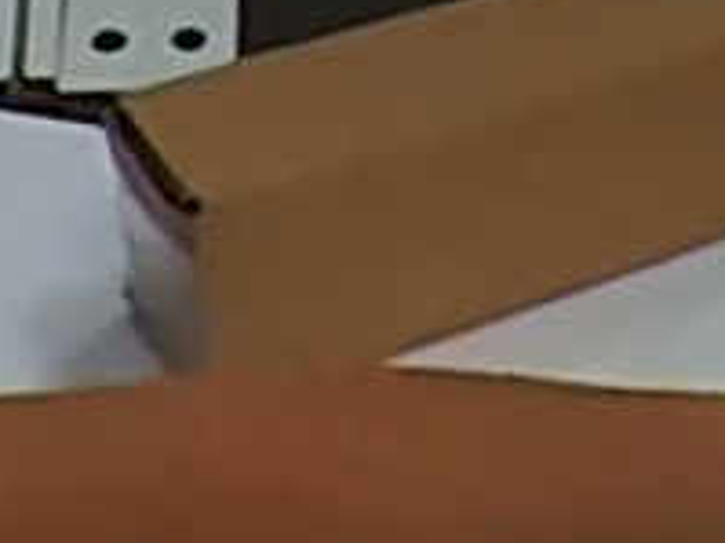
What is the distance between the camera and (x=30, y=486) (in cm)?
43.5

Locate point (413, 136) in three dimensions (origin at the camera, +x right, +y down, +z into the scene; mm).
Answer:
(16, -43, 744)

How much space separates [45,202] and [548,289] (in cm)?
22.0

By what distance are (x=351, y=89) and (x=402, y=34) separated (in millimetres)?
28

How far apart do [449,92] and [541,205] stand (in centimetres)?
5.5

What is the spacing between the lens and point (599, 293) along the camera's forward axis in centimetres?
80.7

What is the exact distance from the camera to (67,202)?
907 mm

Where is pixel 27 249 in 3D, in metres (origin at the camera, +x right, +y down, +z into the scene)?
(-0.134, -0.009, 0.926)

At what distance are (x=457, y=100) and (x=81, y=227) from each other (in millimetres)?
214

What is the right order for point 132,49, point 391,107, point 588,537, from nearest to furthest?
point 588,537 → point 391,107 → point 132,49

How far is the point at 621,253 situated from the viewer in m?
0.80

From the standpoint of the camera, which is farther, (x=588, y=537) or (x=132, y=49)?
(x=132, y=49)

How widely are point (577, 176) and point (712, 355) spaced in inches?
3.82

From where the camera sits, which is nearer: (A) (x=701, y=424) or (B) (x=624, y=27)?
(A) (x=701, y=424)

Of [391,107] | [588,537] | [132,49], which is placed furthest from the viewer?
[132,49]

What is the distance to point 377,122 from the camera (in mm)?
745

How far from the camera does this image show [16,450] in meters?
0.44

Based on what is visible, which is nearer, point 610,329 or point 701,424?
point 701,424

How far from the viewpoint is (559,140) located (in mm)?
771

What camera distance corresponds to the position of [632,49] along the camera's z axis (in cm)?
75.4

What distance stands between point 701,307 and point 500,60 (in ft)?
0.42

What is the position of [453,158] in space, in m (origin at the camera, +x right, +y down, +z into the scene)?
(0.030, -0.037, 0.761)

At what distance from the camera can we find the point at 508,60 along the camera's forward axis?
2.476 feet
